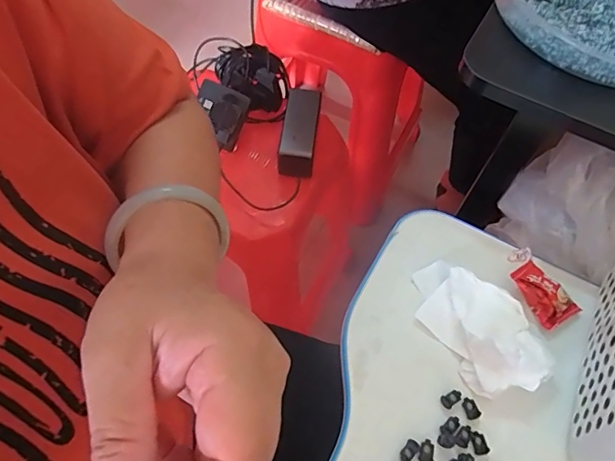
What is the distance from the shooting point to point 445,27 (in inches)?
29.42

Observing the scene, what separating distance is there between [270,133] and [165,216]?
1.581 ft

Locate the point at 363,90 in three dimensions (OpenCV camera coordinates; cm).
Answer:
(11.1, -27.5, 92.6)

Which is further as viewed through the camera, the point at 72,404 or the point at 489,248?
the point at 489,248

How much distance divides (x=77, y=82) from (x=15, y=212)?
8.3 cm

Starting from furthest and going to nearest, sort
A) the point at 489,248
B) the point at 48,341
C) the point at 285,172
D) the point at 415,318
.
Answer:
1. the point at 285,172
2. the point at 489,248
3. the point at 415,318
4. the point at 48,341

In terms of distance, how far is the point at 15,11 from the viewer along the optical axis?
22.3cm

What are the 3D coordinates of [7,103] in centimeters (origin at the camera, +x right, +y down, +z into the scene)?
(-13.7, -5.8, 21.9)

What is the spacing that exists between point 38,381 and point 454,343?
0.288 meters

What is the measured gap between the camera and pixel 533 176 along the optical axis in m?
0.474

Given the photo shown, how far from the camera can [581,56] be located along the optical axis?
1.248 ft

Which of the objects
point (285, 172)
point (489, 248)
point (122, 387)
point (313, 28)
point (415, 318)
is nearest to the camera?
point (122, 387)

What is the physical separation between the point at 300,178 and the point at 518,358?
1.335 feet

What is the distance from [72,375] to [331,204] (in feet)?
1.949

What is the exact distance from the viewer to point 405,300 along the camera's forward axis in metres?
0.396

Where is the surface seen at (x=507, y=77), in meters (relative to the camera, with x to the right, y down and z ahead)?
(0.171, -0.130, 0.399)

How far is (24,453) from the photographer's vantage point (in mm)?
242

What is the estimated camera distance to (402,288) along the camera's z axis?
403mm

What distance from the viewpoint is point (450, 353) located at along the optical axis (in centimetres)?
37.3

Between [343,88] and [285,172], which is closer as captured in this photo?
[285,172]

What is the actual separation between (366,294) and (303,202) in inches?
13.06

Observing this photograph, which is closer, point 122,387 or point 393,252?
point 122,387

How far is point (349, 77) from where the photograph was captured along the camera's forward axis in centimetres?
91.7
